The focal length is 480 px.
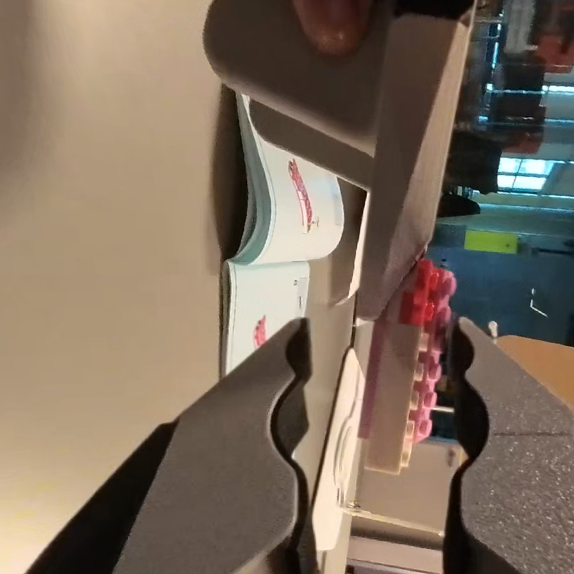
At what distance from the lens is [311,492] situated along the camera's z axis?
18.15 inches

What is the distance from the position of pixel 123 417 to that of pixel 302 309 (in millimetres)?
194

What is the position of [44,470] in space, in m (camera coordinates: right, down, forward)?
(-0.074, 0.060, 0.163)

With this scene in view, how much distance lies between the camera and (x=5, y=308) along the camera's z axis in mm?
151

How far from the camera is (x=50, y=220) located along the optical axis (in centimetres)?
16.4

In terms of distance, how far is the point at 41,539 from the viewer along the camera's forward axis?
0.533 feet

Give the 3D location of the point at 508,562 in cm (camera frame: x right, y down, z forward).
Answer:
(3.1, 3.8, 5.7)

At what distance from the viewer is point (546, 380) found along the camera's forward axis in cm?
51.4

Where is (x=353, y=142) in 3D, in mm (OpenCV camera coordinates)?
(17, -32, 117)

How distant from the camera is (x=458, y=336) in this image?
116 mm

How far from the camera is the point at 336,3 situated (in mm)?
111

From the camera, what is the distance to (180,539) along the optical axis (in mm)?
71

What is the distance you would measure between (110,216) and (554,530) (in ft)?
0.555

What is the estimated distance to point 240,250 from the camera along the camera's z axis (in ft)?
0.851
